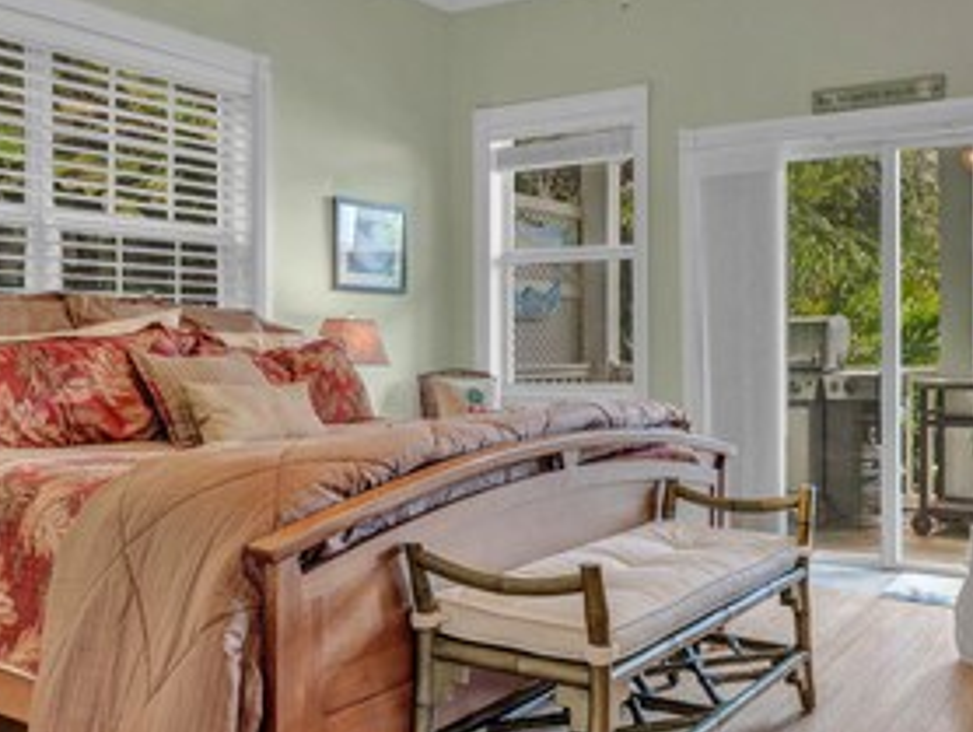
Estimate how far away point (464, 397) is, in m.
5.22
